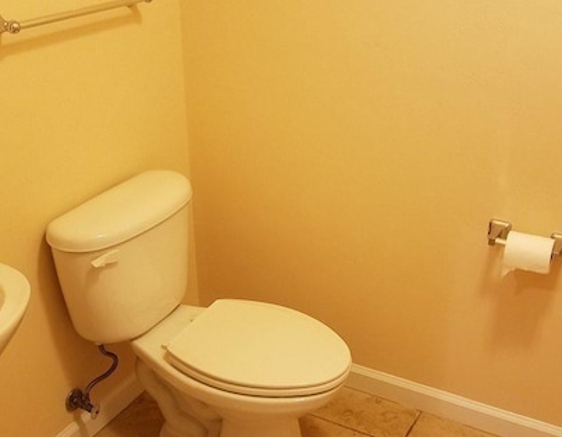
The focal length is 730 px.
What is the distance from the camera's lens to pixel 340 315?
2.27m

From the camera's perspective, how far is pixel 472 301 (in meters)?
2.03

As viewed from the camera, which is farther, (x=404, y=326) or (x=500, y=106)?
(x=404, y=326)

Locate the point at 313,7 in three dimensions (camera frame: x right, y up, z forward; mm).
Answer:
(86, 559, 1934)

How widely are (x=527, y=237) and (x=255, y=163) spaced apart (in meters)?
0.81

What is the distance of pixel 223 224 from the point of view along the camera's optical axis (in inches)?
92.6

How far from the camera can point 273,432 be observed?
1891 mm

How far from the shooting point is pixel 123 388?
2.25 metres

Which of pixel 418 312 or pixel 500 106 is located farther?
pixel 418 312

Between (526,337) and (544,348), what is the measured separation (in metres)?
0.05

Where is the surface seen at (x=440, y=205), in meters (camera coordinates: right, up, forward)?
(0.42, 0.04, 1.97)

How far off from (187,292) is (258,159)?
57cm

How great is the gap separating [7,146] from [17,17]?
30 cm

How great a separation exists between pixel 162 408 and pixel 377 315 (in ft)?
2.27

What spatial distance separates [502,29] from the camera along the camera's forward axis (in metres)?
1.73

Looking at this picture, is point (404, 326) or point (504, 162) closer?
point (504, 162)

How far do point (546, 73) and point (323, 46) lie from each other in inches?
22.3

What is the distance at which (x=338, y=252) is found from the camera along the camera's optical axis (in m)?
2.18

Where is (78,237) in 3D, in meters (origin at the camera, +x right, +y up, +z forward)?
(-0.48, -0.05, 1.72)

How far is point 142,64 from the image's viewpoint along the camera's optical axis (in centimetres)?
202

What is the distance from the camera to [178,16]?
2128 mm
